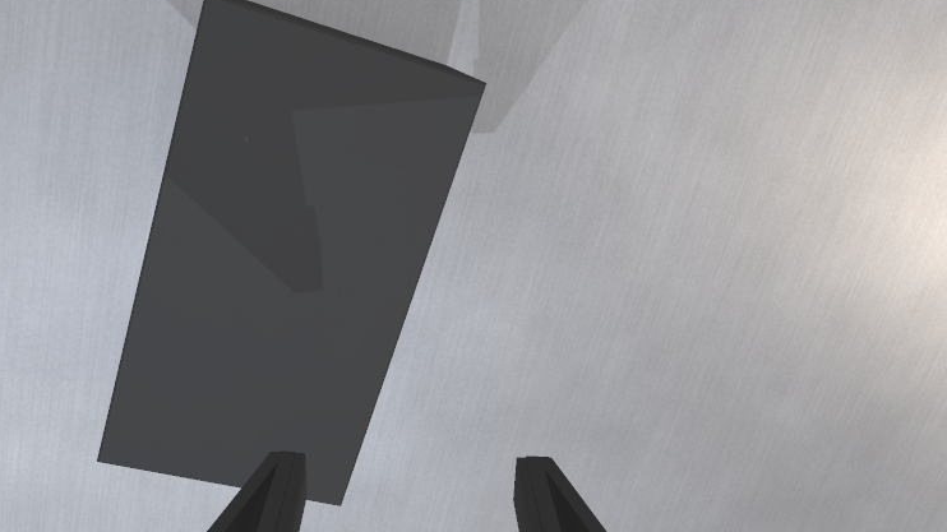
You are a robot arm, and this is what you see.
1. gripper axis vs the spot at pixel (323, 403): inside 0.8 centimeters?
no
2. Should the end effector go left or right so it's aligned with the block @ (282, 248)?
left
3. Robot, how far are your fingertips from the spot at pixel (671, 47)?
11.7 centimeters
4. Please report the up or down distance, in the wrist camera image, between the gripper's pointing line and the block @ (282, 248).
up 2.0 centimeters
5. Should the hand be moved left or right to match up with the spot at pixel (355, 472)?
left
